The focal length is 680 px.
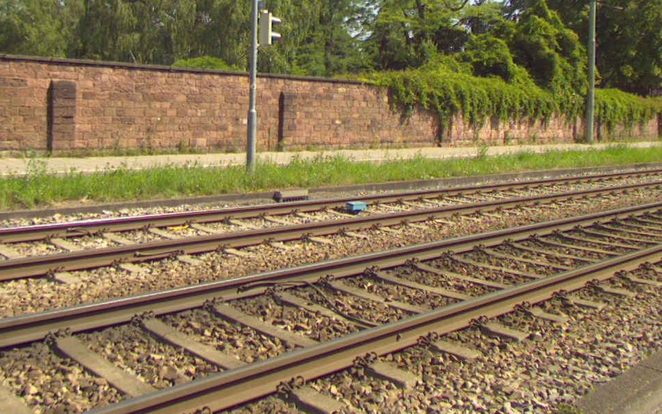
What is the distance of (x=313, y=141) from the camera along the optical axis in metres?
20.1

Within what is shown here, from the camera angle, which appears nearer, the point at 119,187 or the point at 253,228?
the point at 253,228

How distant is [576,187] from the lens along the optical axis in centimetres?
1630

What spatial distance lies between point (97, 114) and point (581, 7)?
42.7 meters

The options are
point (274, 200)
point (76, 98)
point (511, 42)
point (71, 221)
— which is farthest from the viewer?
point (511, 42)

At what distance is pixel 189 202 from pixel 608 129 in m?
32.2

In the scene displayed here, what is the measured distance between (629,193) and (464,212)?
6.02 metres

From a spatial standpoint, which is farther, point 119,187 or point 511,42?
point 511,42

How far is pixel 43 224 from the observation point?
291 inches

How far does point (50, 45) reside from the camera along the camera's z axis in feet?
188

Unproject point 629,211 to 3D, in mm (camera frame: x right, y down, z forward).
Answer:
(4588, 13, 11486)

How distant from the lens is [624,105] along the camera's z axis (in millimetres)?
38505

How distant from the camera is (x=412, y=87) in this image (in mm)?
23033

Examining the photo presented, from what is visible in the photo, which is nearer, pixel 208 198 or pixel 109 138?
pixel 208 198

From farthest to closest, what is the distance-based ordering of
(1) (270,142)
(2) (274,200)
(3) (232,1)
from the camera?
(3) (232,1) → (1) (270,142) → (2) (274,200)

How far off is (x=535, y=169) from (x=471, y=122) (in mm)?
9215

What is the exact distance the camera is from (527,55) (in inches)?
1253

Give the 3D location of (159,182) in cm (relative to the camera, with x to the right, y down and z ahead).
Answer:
(-250, -33, 982)

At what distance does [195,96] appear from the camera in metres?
16.8

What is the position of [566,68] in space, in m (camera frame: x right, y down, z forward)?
(10.60, -6.14, 32.41)

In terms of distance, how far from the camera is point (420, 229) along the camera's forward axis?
9.41m

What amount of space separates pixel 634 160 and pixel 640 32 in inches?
1162

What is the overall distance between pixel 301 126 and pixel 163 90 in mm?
4912
